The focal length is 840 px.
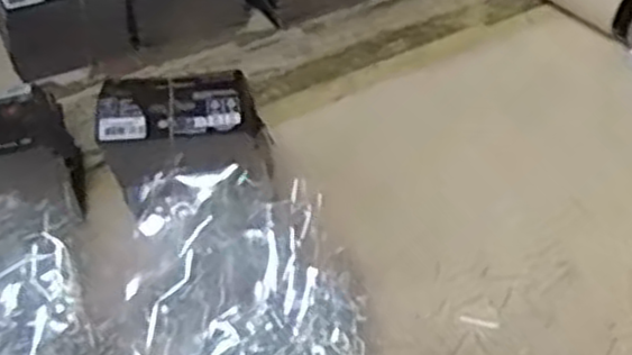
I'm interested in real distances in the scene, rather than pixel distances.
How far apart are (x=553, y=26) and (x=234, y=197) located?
37.8cm

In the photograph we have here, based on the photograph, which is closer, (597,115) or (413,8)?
(597,115)

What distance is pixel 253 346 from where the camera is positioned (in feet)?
1.636

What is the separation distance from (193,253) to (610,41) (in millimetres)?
433

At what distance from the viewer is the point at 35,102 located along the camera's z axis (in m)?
0.569

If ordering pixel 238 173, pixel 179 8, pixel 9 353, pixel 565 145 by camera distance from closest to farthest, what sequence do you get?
1. pixel 9 353
2. pixel 238 173
3. pixel 565 145
4. pixel 179 8

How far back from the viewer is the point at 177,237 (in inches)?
21.37

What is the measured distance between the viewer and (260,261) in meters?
0.526

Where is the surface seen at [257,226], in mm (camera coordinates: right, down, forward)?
(-37, 31, 539)

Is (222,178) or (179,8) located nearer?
(222,178)

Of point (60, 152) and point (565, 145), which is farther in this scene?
point (565, 145)

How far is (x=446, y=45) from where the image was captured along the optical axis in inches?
29.56

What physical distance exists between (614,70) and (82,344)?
0.483 m

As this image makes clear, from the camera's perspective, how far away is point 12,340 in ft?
1.659

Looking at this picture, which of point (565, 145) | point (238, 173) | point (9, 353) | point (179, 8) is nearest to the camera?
point (9, 353)

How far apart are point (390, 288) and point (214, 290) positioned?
0.114 meters

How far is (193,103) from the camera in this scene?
56.8cm

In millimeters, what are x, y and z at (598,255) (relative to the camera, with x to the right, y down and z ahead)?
(193, 53, 571)

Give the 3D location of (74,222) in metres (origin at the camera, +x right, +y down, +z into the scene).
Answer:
(-0.158, 0.030, 0.557)

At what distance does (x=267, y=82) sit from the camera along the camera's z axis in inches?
27.77

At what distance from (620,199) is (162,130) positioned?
0.330 m

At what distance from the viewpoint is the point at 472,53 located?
0.741 m

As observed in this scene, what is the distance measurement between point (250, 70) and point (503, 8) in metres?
0.250
